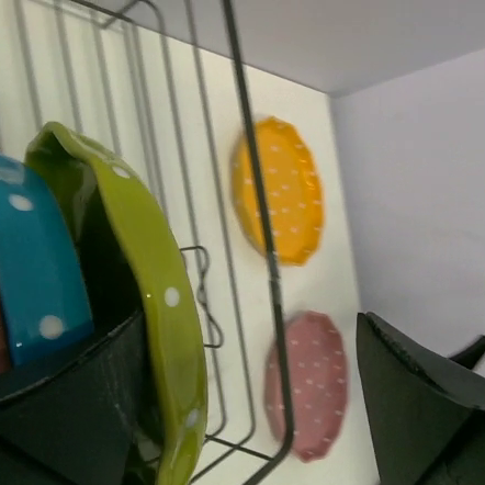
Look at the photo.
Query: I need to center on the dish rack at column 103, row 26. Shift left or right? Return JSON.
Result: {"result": "left"}
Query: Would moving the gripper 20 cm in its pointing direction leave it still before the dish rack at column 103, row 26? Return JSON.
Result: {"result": true}
